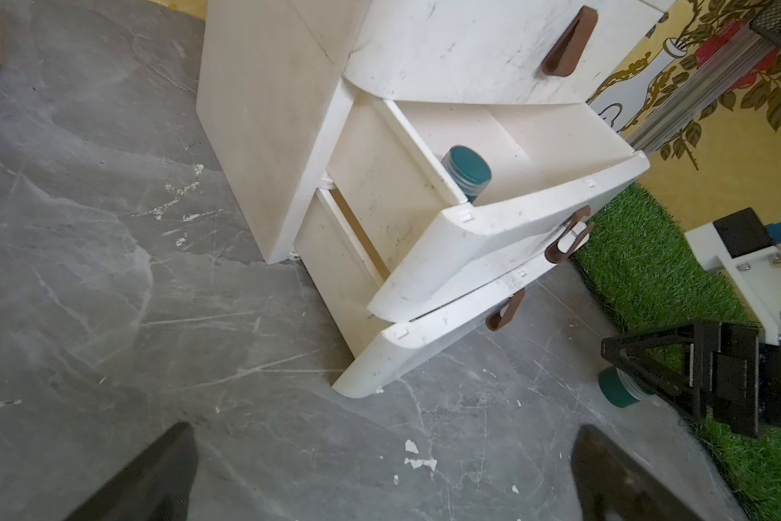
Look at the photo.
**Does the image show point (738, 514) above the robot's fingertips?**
No.

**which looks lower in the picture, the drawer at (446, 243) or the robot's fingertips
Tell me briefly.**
In the picture, the robot's fingertips appear lower than the drawer at (446, 243).

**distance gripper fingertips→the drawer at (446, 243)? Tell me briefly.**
Distance from the claw tips to the drawer at (446, 243) is estimated at 0.084 meters.

